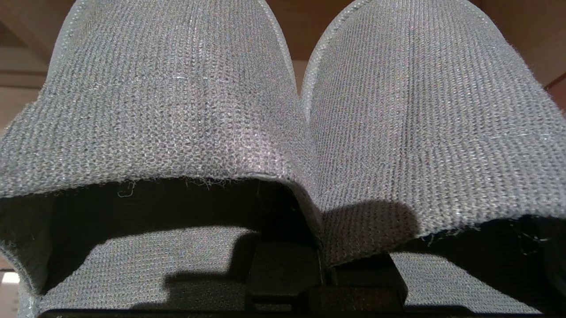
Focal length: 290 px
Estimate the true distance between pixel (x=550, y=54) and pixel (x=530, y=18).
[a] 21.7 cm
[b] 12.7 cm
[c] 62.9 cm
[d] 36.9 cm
[b]

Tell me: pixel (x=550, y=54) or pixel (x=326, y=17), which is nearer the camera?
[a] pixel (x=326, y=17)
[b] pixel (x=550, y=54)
[b]

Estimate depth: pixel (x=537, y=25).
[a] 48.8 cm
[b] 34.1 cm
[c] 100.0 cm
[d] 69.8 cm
[d]

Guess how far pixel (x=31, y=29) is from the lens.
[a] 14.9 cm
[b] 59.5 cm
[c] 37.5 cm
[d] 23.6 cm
[b]

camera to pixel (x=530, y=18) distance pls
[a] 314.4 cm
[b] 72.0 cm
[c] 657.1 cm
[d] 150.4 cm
[b]

